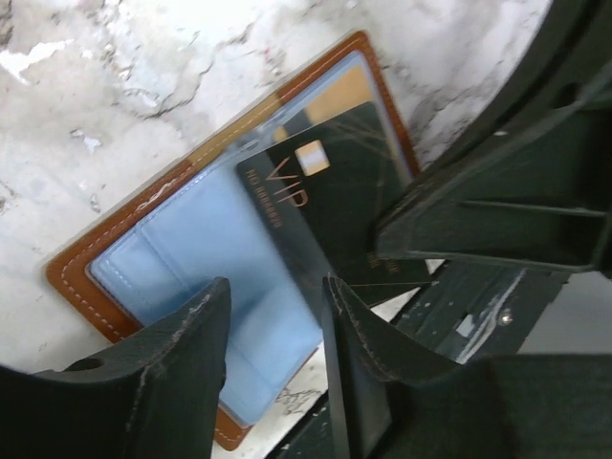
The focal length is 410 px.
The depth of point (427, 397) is 44 mm.
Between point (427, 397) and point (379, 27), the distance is 188 mm.
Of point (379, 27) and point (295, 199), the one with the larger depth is point (379, 27).
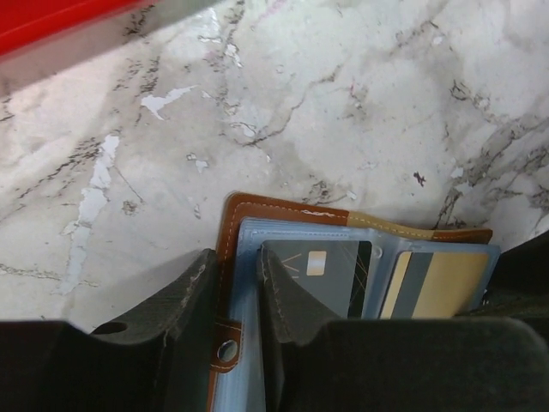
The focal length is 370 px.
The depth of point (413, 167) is 186 mm.
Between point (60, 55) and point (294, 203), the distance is 102 mm.
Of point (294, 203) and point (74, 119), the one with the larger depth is point (294, 203).
